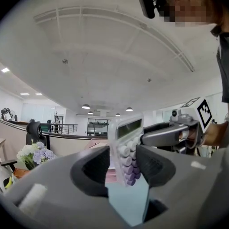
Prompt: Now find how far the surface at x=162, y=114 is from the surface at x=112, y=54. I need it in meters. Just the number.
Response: 5.48

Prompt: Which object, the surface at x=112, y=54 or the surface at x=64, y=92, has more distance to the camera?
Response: surface at x=64, y=92

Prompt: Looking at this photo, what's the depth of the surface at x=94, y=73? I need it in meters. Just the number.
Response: 2.94

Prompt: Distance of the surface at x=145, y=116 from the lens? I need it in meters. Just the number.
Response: 5.16

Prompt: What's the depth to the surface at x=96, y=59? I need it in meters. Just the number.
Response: 2.21

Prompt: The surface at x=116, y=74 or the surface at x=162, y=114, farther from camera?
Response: surface at x=162, y=114

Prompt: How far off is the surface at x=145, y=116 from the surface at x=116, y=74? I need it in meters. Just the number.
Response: 3.91

